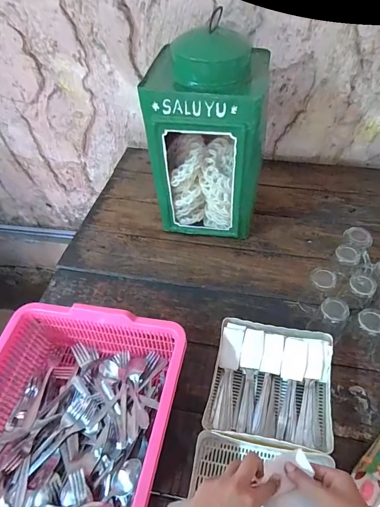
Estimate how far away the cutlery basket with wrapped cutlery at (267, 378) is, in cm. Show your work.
Endpoints: (204, 411), (333, 437)
Actual size ≈ 24.3 cm
Size in the image = sqrt((333 - 204)^2 + (437 - 411)^2) = 132 px
Focal length ≈ 330 px
Distance from the camera = focal length * actual size / size in the image = 330 * 24.3 / 132 = 60.8 cm
